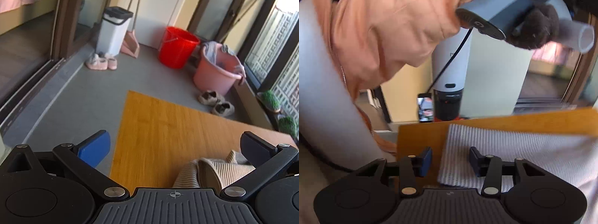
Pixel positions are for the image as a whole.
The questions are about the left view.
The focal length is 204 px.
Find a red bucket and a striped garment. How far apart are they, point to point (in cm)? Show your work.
Red bucket: at (178, 50), depth ~ 179.5 cm
Striped garment: at (209, 172), depth ~ 29.3 cm
Gap across the image ~ 43.8 cm
Depth gap = 179.5 - 29.3 = 150.2 cm
Total distance = sqrt(gap across the image**2 + depth gap**2) = sqrt(43.8**2 + 150.2**2) = 156.5 cm
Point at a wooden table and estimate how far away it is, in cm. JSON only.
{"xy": [163, 132], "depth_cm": 39.8}
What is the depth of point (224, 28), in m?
2.018
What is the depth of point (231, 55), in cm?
187.8
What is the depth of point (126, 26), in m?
1.558
